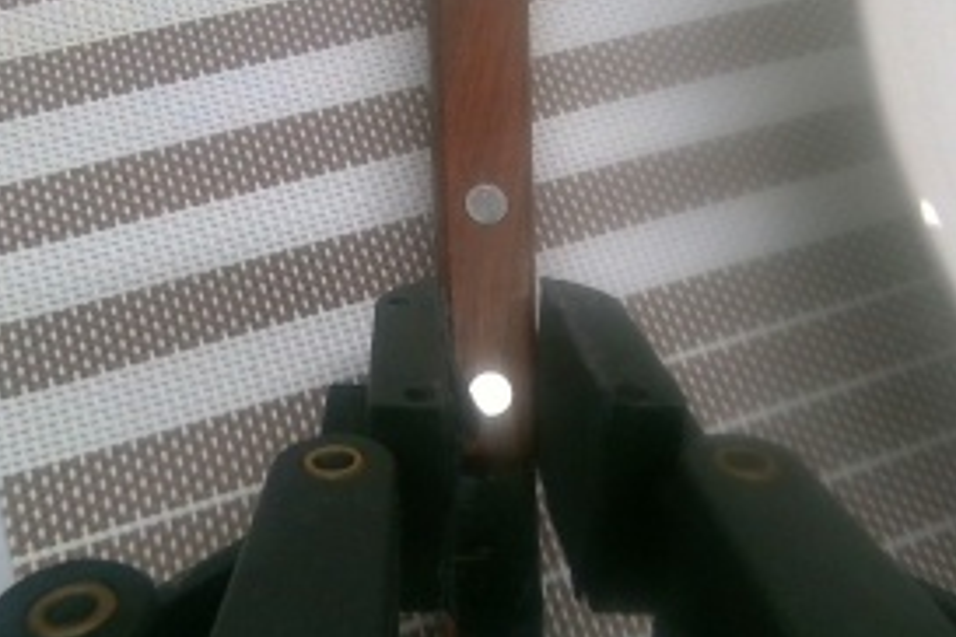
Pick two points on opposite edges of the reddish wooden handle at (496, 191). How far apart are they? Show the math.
Actual size ≈ 1.3 cm
Opposite edges: (435, 193), (530, 190)
Apparent size = √((530 - 435)² + (193 - 190)²) = 95 px
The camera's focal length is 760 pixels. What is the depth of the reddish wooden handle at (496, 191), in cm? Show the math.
Distance from the camera = focal length · actual size / apparent size = 760 · 1.3 / 95 = 10.4 cm
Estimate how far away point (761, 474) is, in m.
0.07
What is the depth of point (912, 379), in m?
0.13
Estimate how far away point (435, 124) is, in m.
0.10
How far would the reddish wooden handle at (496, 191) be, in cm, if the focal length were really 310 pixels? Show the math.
Distance from the camera = focal length · actual size / apparent size = 310 · 1.3 / 95 = 4.2 cm
